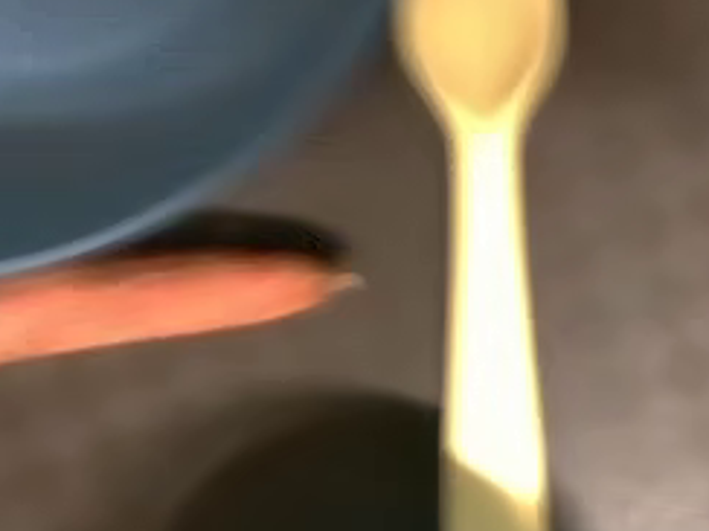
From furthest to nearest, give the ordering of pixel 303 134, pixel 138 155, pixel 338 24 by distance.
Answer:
pixel 303 134 → pixel 138 155 → pixel 338 24

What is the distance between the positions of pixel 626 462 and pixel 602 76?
0.293 feet

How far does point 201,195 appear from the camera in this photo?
0.17m

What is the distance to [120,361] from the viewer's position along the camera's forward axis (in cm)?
22.8

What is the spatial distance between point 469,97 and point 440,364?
0.200 feet

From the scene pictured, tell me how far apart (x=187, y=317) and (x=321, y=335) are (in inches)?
1.16

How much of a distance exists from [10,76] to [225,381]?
0.08 m

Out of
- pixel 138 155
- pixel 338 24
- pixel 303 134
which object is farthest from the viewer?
pixel 303 134

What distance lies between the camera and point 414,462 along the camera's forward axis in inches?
8.66

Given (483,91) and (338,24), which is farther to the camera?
(483,91)

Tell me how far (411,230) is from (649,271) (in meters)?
0.06

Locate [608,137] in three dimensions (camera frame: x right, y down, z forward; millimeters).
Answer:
(57, -29, 207)

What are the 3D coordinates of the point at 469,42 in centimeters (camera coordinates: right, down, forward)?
(2.4, -4.7, 19.8)

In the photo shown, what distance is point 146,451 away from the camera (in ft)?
0.75

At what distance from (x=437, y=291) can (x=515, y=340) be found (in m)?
0.02

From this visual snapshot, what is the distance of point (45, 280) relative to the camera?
20.9cm

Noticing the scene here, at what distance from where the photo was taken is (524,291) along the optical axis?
21.1 centimetres

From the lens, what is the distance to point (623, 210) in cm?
20.8

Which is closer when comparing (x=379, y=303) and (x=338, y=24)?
(x=338, y=24)

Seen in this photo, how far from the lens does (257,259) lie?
8.27 inches

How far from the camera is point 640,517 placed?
213mm

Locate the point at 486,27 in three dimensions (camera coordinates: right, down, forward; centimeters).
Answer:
(2.8, -5.0, 19.8)
